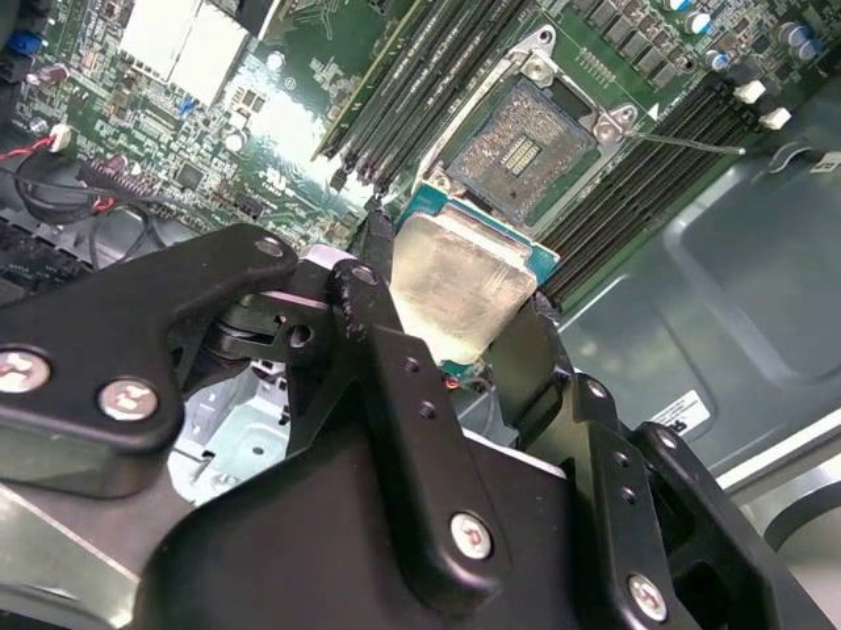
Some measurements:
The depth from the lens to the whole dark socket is 260 millimetres.
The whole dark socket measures 57 millimetres across.
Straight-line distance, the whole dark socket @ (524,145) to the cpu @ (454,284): 143 millimetres.
